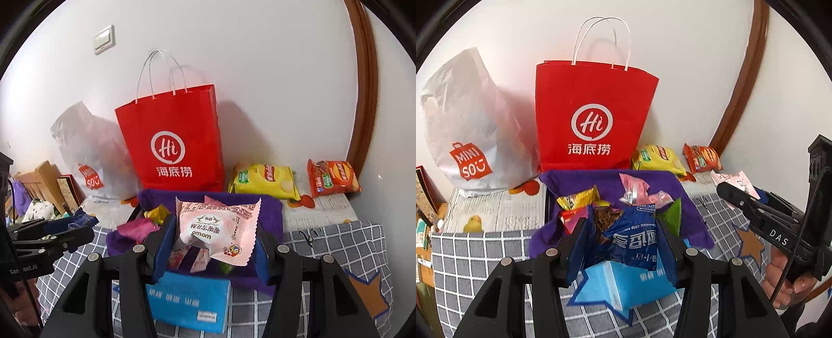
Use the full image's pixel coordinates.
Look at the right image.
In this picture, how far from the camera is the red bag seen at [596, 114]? Approximately 293 millimeters
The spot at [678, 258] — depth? Approximately 71 millimeters
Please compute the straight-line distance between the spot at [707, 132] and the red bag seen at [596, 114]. Approximately 532 millimeters
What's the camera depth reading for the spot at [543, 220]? Approximately 295 millimeters
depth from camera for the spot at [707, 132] Approximately 602 millimeters
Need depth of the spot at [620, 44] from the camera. Approximately 289 millimeters
